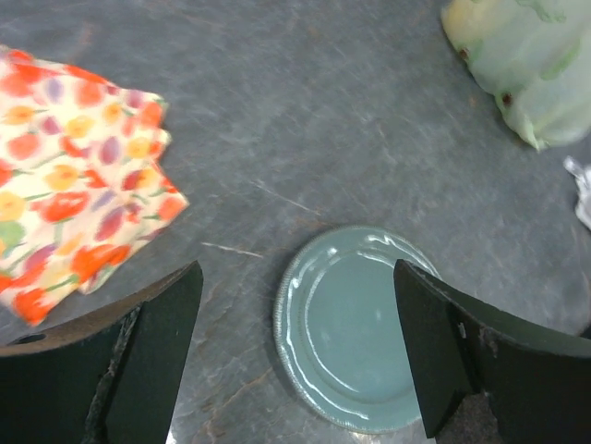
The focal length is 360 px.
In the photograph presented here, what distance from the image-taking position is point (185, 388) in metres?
0.34

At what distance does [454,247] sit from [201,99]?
37.8 centimetres

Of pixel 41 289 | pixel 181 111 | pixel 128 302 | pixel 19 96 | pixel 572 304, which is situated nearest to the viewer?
pixel 128 302

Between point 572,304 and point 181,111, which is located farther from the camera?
point 572,304

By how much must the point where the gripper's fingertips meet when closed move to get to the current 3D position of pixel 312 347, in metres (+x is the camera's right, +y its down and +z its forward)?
(0.014, 0.110, 0.226)

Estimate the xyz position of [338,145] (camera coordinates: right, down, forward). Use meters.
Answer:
(0.050, -0.103, 0.481)

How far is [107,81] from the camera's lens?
0.39 metres

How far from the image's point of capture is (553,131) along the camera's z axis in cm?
53.7

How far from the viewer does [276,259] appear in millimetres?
408

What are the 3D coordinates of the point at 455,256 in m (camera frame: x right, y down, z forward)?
(0.205, 0.044, 0.478)

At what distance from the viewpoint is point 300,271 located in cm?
39.4

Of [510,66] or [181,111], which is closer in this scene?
[181,111]

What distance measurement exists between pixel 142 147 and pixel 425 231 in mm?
355

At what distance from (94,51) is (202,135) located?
6.40 inches

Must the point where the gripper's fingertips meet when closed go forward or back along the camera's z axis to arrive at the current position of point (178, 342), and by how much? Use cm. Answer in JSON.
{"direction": "back", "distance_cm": 2.8}

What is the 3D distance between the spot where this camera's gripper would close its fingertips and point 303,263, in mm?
251

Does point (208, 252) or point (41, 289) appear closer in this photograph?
point (41, 289)

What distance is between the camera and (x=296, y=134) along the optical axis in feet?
1.53

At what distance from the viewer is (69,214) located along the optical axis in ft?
1.07

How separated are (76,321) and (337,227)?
370 millimetres

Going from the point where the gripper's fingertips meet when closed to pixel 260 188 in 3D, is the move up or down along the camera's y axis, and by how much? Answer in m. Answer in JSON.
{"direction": "up", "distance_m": 0.060}

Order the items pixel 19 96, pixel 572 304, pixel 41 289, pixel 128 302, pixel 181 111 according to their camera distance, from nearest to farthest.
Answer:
1. pixel 128 302
2. pixel 41 289
3. pixel 19 96
4. pixel 181 111
5. pixel 572 304

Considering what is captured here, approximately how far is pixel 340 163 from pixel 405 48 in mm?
258

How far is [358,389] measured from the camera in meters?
0.38

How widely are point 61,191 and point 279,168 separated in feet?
0.75

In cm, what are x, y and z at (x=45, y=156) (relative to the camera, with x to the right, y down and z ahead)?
(-24.7, -6.5, 34.7)

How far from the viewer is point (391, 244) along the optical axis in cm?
43.9
